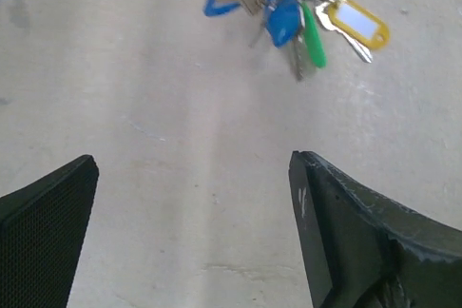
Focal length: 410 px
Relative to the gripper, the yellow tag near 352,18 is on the right.
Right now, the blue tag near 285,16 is 11.6 cm from the gripper tips.
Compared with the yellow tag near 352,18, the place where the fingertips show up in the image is lower.
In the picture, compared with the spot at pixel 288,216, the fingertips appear higher.
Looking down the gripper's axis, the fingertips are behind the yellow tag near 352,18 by 15.6 cm.
